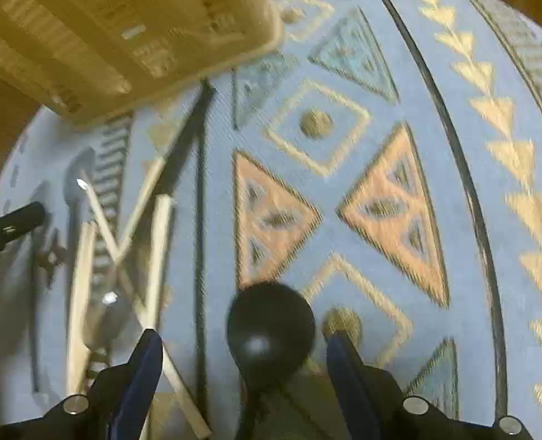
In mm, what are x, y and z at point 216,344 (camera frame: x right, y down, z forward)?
(-24, 56, 147)

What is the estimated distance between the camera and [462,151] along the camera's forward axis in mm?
140

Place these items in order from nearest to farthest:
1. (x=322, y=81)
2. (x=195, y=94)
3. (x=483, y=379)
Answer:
(x=483, y=379), (x=322, y=81), (x=195, y=94)

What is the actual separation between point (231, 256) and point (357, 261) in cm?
5.9

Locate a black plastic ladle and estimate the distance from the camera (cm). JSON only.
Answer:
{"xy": [269, 330], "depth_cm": 12.6}

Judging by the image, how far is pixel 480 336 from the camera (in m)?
0.112

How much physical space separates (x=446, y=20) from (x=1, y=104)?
24.64 inches

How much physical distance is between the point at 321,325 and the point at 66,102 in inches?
9.19

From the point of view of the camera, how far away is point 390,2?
0.187 meters

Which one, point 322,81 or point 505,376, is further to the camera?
point 322,81

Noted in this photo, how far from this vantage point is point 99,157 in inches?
8.91

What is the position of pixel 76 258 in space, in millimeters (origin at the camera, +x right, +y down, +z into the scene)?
(-127, 23, 200)

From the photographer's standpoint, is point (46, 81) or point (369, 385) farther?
point (46, 81)

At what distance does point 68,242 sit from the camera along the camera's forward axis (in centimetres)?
20.8

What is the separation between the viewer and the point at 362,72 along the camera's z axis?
0.173m

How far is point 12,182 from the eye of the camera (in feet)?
0.912

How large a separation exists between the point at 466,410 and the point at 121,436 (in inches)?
4.78

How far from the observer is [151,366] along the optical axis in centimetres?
9.7
